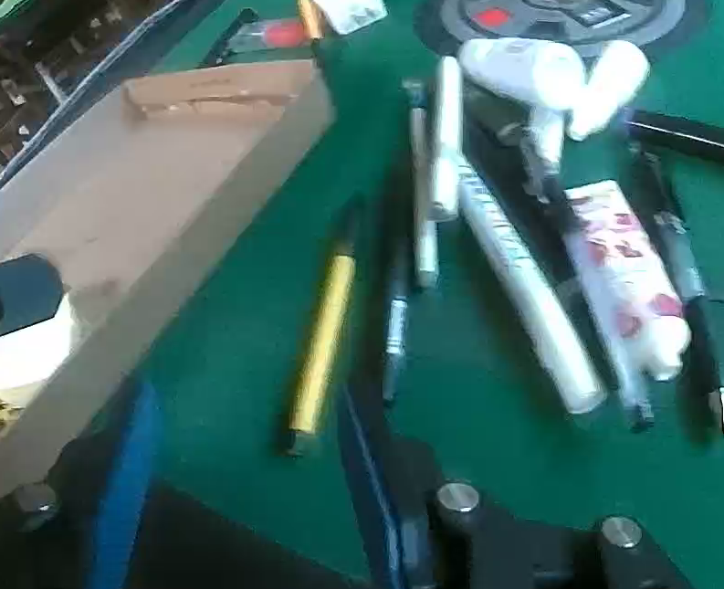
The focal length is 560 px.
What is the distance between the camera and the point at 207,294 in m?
0.26

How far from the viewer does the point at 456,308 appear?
0.22 meters

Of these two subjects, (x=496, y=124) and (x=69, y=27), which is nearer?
(x=496, y=124)

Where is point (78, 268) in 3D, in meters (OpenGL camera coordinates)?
(-0.160, 0.013, -0.292)

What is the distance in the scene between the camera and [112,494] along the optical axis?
80 millimetres

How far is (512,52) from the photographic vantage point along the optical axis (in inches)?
9.80

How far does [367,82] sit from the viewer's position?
33.9 centimetres

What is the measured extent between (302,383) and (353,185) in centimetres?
11.6

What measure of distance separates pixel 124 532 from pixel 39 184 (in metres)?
0.35

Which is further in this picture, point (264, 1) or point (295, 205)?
point (264, 1)

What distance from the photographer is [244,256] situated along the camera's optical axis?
0.27 m

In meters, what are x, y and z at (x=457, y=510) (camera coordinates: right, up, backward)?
(0.016, -0.033, -0.081)

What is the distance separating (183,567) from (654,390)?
0.17m

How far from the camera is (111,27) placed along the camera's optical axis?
1.64m

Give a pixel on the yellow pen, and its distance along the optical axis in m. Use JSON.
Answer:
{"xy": [326, 327], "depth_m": 0.219}

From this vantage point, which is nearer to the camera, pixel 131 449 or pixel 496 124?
pixel 131 449

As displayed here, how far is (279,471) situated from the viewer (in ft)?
0.63

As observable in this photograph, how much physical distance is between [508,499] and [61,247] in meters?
0.29
